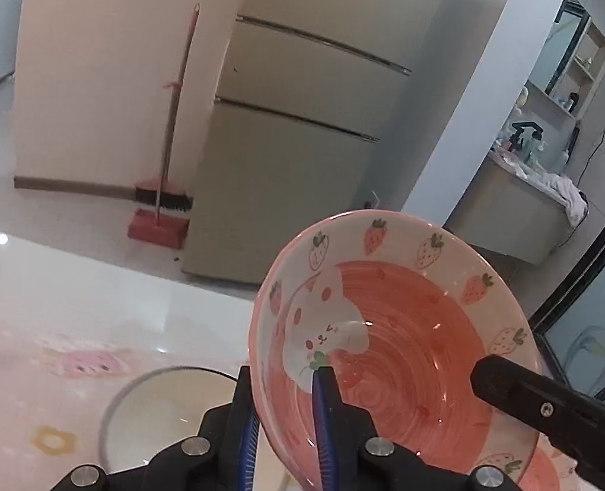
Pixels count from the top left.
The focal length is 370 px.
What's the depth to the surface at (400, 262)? 158 millimeters
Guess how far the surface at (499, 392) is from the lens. 113 millimeters
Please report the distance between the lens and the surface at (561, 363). 1661 millimeters
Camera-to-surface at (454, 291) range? 156 millimeters
